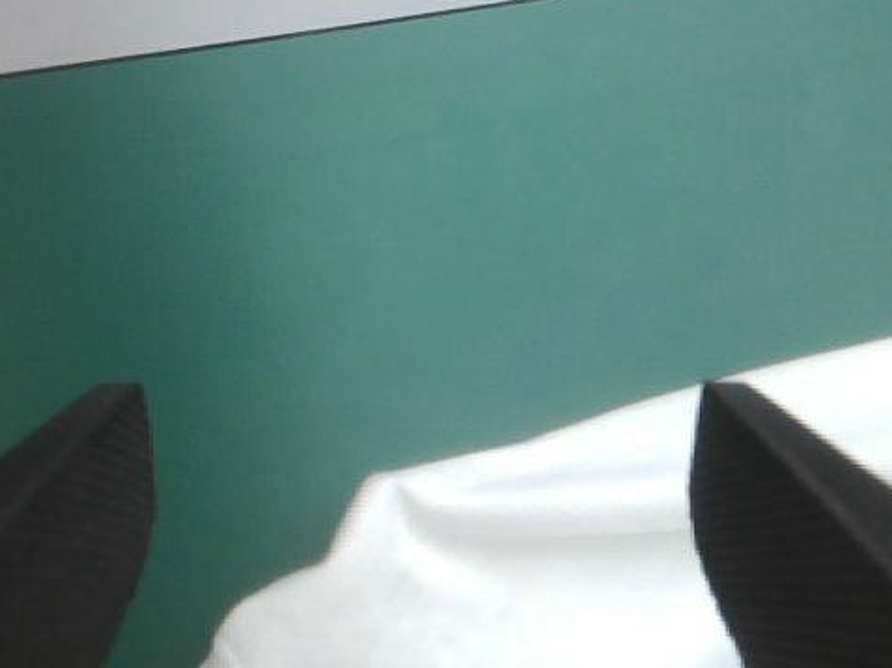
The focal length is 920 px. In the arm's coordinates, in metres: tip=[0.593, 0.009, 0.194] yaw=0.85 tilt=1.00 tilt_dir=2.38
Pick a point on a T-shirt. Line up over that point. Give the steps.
T-shirt: at (614, 568)
Spot straight below the gripper: (398, 653)
Error right in the picture ≈ 0.057 m
Error up in the picture ≈ 0.019 m
Picture right, in the arm's axes = (cos(yaw), sin(yaw)) = (cos(0.85), sin(0.85)) = (0.660, 0.751)
Picture up, in the arm's axes = (-sin(yaw), cos(yaw)) = (-0.751, 0.660)
Move = error right × picture right + error up × picture up = 0.057 × (0.660, 0.751) + 0.019 × (-0.751, 0.660) = (0.023, 0.055) m
Target = tip + move = (0.593, 0.009) + (0.023, 0.055) = (0.616, 0.064) m
Distance to move = √(0.023² + 0.055²) = 0.060 m
Lined up to begin with (within 0.02 m)? 0.060 ≥ 0.02, so no
